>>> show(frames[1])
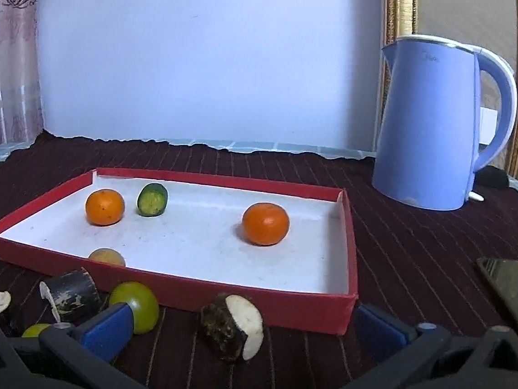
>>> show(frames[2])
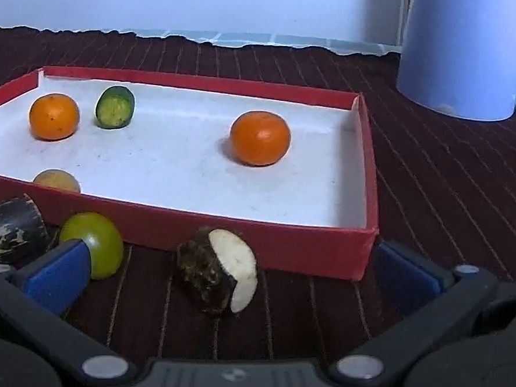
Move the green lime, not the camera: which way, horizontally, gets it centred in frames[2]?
right

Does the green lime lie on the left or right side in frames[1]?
left

